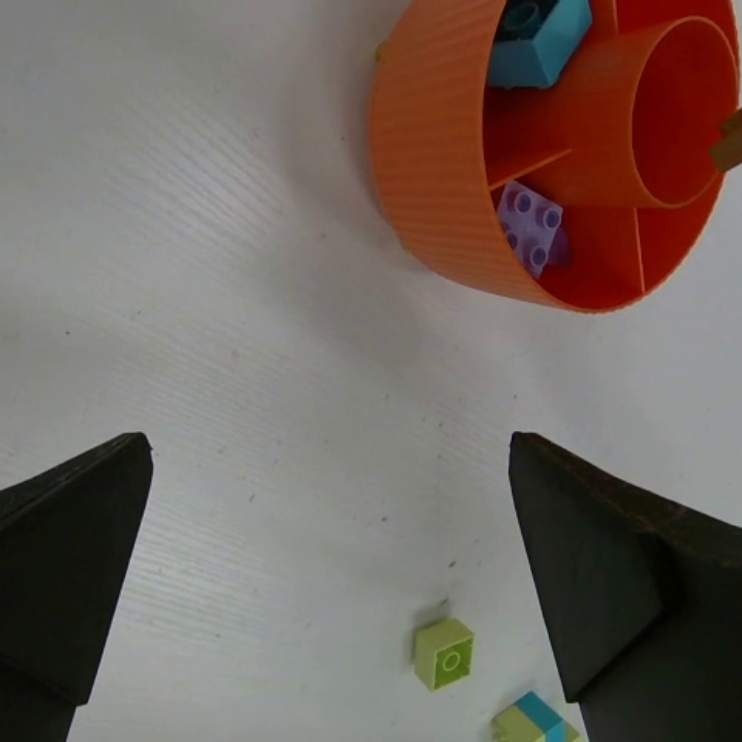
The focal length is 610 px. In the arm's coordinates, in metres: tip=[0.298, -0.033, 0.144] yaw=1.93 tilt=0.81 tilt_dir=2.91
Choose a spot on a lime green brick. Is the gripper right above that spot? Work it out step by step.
Lime green brick: at (442, 645)
Spot straight below the gripper: (180, 352)
Offset right in the image ≈ 0.142 m
Offset up in the image ≈ -0.196 m
Image right, in the arm's axes = (cos(yaw), sin(yaw)) = (cos(1.93), sin(1.93)) = (-0.352, 0.936)
Image up, in the arm's axes = (-sin(yaw), cos(yaw)) = (-0.936, -0.352)
Move = offset right · image right + offset up · image up = 0.142 · (-0.352, 0.936) + (-0.196) · (-0.936, -0.352) = (0.133, 0.202) m
Target = tip + move = (0.298, -0.033) + (0.133, 0.202) = (0.431, 0.169) m
Distance to move = √(0.133² + 0.202²) = 0.242 m
Lined up (within 0.02 m)? 0.242 ≥ 0.02, so no
